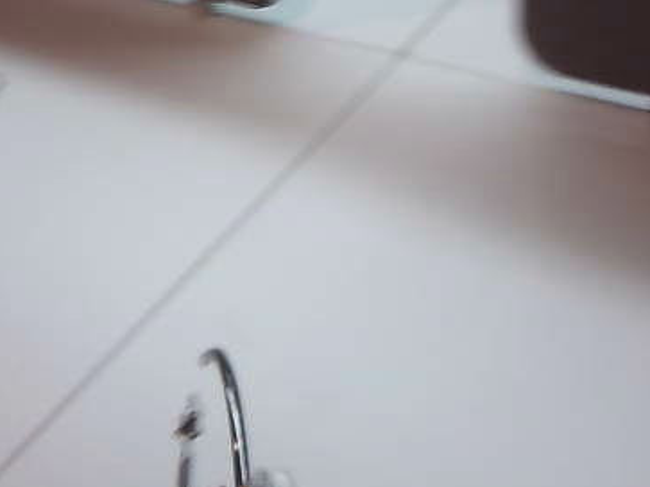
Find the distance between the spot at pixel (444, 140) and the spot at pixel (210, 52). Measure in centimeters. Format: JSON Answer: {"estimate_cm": 23.5}
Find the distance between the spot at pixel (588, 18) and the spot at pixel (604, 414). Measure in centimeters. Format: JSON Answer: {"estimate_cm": 22.6}
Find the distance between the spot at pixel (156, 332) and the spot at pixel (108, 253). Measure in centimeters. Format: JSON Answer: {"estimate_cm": 8.0}
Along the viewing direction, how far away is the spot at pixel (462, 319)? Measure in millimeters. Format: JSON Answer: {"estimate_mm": 433}
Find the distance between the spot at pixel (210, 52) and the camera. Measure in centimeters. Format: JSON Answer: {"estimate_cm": 66.1}
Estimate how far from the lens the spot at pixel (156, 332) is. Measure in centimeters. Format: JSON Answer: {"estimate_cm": 46.8}
